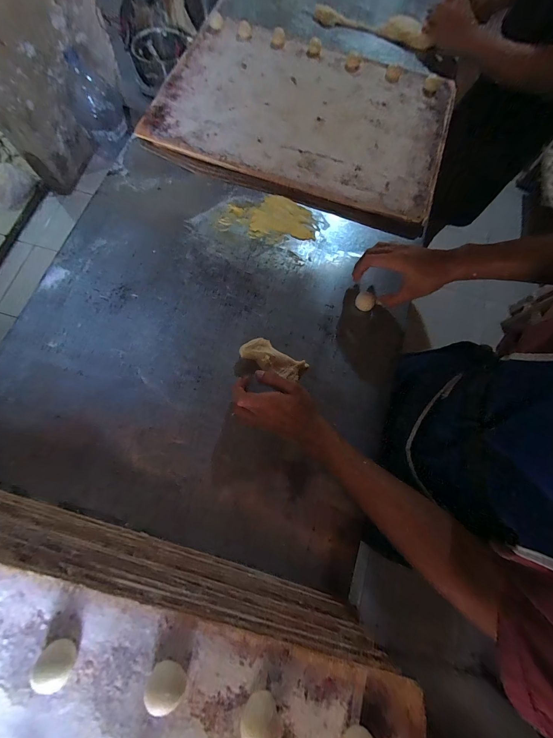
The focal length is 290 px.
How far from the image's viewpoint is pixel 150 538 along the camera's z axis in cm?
40.6

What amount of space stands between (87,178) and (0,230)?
0.559m

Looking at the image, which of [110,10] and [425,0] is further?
[110,10]

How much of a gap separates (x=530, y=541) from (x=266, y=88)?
904mm

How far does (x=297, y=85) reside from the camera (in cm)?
63.4

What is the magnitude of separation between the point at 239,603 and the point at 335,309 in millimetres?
430

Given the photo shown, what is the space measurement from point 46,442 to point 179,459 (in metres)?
0.199

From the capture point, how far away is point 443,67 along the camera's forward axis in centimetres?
71.0

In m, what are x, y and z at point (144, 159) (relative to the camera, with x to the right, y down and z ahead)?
(-0.272, -0.434, 0.585)

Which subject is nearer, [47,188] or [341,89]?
[341,89]

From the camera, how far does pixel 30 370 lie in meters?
0.462

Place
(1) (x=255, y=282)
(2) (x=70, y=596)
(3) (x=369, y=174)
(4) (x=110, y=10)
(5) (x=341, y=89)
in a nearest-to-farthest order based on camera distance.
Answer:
(2) (x=70, y=596) → (1) (x=255, y=282) → (3) (x=369, y=174) → (5) (x=341, y=89) → (4) (x=110, y=10)

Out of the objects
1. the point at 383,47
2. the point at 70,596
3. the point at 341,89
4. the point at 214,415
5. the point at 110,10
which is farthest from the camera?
the point at 110,10

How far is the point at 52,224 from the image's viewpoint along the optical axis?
1662 mm

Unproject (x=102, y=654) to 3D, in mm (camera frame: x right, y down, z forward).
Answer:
(-160, 262, 275)

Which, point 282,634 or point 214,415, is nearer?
point 282,634

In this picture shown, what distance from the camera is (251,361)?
1.556 ft

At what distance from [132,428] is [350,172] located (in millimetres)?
620

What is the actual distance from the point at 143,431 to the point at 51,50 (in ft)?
7.118

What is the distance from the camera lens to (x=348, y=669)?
28.5 cm

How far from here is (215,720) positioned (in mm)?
269

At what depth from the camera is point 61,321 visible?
482 millimetres

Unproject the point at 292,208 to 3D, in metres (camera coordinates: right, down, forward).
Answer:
(0.032, -0.316, 0.561)
